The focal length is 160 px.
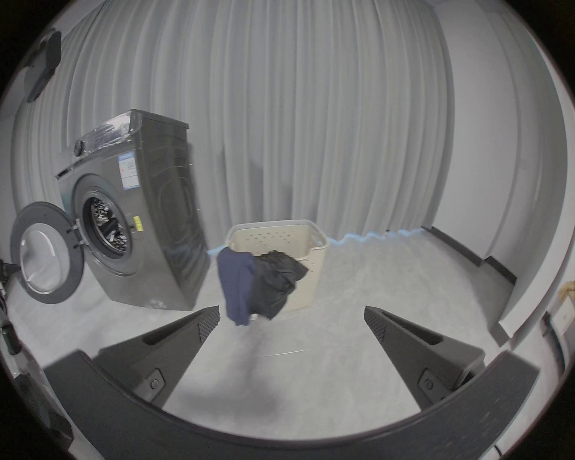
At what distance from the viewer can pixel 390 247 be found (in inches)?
46.28

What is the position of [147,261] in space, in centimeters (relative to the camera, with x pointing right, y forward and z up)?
(-53.6, 46.2, -12.0)

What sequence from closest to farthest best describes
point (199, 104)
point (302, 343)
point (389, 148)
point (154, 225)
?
1. point (154, 225)
2. point (302, 343)
3. point (199, 104)
4. point (389, 148)

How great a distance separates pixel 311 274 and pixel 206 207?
2.607 ft

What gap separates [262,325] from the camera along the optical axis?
24.01 inches

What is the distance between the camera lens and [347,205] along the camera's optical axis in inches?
42.47

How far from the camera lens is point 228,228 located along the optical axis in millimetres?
1072

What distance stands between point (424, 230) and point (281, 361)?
1939 millimetres

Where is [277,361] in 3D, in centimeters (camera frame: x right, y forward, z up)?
(-3.9, 47.1, -49.1)

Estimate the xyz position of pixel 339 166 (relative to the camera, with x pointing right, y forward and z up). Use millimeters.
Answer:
(349, 978, 428)

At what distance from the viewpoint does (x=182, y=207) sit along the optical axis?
62.2 cm

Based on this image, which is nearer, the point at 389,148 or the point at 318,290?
the point at 318,290

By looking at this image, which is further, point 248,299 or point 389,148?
point 389,148

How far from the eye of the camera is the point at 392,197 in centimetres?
111.6

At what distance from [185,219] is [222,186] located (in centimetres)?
37.5

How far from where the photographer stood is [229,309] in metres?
0.523

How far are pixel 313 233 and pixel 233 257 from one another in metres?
0.379

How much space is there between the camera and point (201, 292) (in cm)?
74.5

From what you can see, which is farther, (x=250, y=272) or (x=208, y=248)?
(x=208, y=248)

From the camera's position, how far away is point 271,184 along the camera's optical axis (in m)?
0.958

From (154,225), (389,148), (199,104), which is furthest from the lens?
(389,148)

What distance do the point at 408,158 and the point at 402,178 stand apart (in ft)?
0.571

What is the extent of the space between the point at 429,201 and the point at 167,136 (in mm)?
2067
